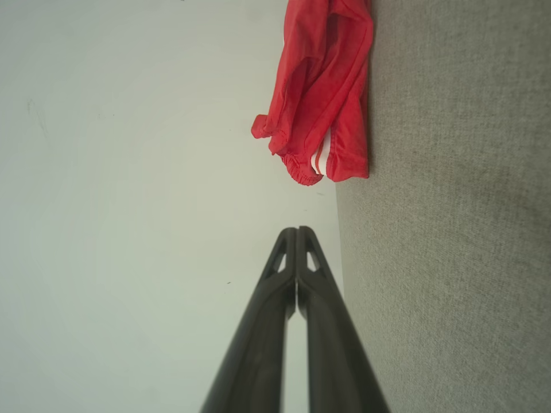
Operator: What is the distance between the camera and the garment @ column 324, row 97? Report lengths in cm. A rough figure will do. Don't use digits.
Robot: Twenty centimetres
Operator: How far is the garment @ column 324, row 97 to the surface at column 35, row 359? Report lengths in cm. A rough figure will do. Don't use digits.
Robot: Eighty-eight centimetres
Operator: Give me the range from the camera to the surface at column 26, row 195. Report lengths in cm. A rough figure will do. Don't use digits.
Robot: Fifty-five centimetres
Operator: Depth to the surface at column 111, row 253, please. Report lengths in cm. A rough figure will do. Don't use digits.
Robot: Sixty-one centimetres
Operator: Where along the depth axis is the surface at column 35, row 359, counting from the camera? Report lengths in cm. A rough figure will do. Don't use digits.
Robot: Sixty-nine centimetres
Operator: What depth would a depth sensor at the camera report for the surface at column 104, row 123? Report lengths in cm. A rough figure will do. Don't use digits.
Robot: Fifty centimetres
